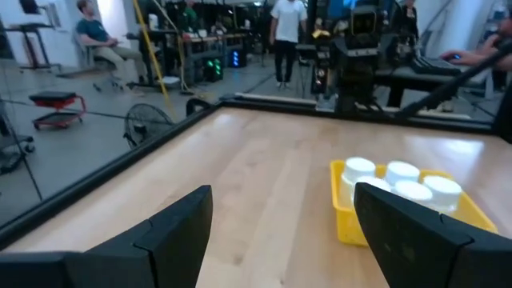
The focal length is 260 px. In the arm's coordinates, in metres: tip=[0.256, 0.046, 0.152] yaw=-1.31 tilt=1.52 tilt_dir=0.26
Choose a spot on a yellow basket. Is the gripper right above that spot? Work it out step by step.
Yellow basket: at (468, 213)
Going straight down, the gripper lands: below the image
Error right in the image ≈ 0.217 m
Error up in the image ≈ 0.132 m
Image right, in the arm's axes = (cos(yaw), sin(yaw)) = (cos(-1.31), sin(-1.31)) = (0.258, -0.966)
Image up, in the arm's axes = (-sin(yaw), cos(yaw)) = (0.966, 0.258)
Move = error right × image right + error up × image up = 0.217 × (0.258, -0.966) + 0.132 × (0.966, 0.258) = (0.183, -0.176) m
Goal = tip + move = (0.256, 0.046) + (0.183, -0.176) = (0.439, -0.130) m
Length of the move = √(0.183² + (-0.176)²) = 0.254 m
Lined up (within 0.02 m)? 0.254 ≥ 0.02, so no
